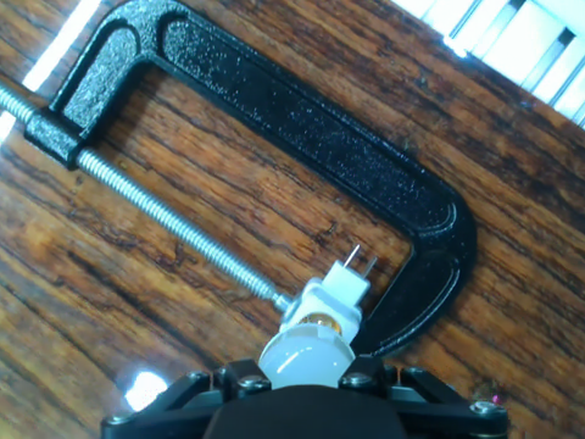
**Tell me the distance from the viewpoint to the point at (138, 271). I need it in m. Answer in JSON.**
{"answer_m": 0.397}

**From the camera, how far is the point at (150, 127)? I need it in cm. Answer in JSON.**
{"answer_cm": 38.8}

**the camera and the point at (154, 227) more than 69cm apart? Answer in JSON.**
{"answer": false}

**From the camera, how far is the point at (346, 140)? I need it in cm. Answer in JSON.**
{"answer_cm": 36.1}

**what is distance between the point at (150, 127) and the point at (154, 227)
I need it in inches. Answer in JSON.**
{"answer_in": 2.7}

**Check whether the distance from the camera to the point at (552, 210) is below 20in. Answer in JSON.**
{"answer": true}

